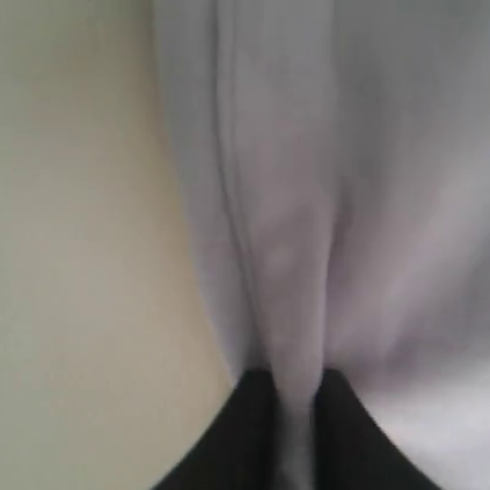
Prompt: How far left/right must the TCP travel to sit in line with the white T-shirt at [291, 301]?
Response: left by 1 mm

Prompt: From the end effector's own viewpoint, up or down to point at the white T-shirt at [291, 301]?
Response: up

